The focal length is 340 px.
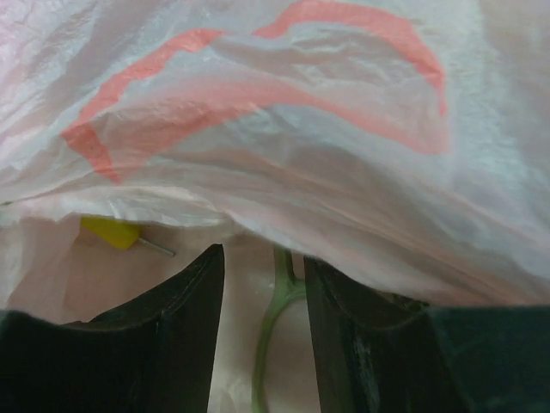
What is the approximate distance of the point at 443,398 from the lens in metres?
0.03

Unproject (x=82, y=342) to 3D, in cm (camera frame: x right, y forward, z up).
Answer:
(-2.2, 3.8, -1.5)

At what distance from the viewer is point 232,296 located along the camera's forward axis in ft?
0.52

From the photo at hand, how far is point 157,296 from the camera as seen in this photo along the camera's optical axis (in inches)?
3.48

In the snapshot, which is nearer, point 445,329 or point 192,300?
point 445,329

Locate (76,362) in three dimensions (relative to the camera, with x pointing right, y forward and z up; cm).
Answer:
(-2.2, 3.6, -1.7)

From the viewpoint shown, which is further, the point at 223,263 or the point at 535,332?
the point at 223,263

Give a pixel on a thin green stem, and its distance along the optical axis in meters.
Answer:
[277, 314], 0.153 meters

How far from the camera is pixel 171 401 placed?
65 mm

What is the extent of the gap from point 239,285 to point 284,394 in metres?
0.05

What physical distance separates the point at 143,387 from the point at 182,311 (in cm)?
2.5

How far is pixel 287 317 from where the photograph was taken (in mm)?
151

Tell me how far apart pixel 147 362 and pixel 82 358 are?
13 millimetres

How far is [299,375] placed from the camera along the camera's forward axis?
0.15 meters

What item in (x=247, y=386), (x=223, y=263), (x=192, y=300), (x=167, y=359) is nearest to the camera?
(x=167, y=359)

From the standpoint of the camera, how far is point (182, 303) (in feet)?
0.29

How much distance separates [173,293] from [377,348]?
0.220ft

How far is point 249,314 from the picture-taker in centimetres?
15.6

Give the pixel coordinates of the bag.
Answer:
[301,129]
